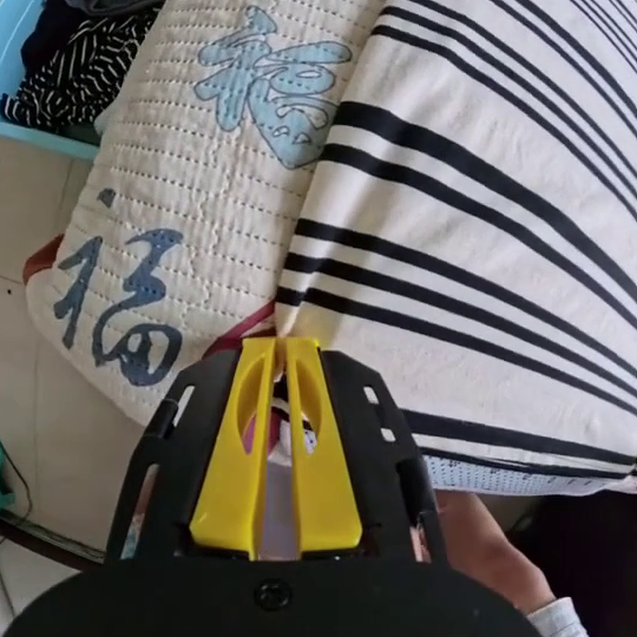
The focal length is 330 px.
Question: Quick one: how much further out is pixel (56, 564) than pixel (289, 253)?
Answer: about 66.3 cm

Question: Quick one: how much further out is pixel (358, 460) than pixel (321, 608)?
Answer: about 3.5 cm

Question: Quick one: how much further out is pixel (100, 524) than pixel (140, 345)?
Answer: about 74.8 cm

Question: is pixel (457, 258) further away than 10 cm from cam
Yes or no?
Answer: yes

